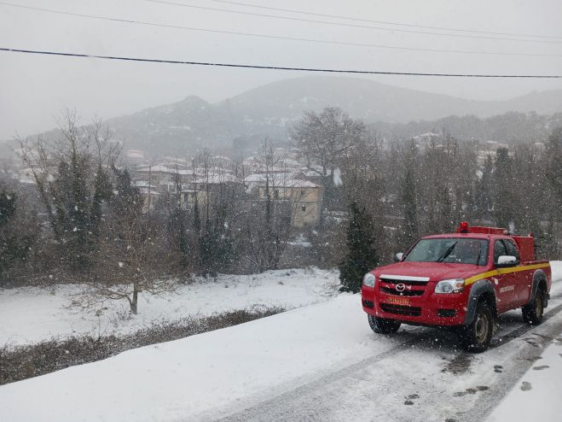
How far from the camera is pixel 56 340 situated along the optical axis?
61.0 feet

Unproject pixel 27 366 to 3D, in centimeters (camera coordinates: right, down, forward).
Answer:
(-596, 364, 995)

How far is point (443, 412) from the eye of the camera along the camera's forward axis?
14.9ft

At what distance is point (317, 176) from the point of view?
64.0 meters

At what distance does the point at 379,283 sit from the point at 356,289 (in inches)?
665

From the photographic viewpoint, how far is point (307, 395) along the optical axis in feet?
16.4

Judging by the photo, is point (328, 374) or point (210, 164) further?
point (210, 164)

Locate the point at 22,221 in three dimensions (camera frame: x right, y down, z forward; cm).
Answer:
(-2399, 99, 3925)

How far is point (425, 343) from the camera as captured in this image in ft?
23.7

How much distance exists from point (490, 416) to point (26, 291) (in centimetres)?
3970

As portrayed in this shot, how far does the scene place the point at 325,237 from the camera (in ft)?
152

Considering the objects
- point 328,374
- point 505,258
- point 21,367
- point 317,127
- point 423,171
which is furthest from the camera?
point 317,127

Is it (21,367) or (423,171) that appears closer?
(21,367)

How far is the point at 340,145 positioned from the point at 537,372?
2308 inches

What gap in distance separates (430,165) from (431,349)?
46083 millimetres

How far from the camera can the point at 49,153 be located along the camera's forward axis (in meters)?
45.1

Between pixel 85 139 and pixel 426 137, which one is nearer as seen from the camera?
pixel 85 139

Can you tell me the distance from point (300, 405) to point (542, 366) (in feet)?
12.4

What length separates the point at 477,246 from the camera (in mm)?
7680

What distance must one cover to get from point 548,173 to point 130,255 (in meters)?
39.6

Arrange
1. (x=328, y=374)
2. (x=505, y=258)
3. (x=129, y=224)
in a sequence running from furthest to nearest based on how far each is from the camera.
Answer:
(x=129, y=224) → (x=505, y=258) → (x=328, y=374)

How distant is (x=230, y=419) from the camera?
4.41 m

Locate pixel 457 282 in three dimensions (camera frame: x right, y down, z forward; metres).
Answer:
(2.68, 1.08, 6.42)
